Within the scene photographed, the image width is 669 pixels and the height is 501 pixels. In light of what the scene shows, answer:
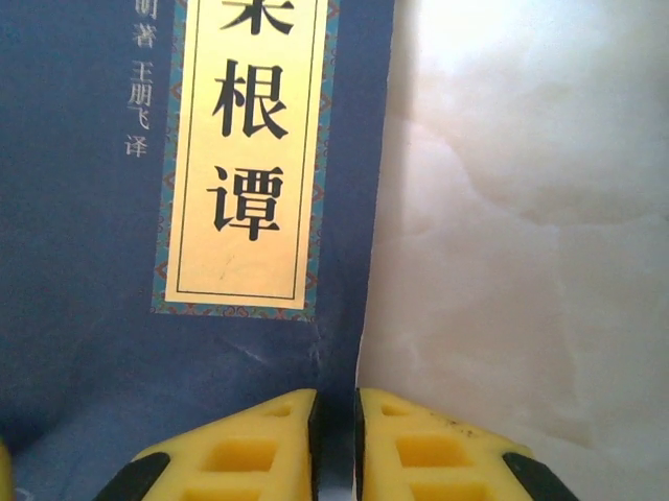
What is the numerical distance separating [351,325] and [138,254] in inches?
2.00

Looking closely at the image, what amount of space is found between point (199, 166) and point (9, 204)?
4.7cm

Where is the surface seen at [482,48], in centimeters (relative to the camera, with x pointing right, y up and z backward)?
(3.0, 4.2, -8.4)

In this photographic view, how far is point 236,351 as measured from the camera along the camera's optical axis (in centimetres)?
9.3

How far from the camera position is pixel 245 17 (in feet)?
0.28

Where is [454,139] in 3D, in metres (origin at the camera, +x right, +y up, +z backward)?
(0.025, 0.024, -0.086)

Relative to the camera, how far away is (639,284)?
72mm

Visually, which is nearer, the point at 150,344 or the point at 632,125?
the point at 632,125

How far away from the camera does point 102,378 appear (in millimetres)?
97

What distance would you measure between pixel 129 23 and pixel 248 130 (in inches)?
1.39

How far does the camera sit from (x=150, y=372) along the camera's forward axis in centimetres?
9.5

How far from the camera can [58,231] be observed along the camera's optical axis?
0.10m

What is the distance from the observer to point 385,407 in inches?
3.18

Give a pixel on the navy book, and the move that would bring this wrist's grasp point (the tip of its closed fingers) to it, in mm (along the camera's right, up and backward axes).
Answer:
[93,261], offset (-56, 34, -1)

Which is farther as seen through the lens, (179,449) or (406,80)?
(406,80)

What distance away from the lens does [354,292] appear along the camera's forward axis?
0.291 feet
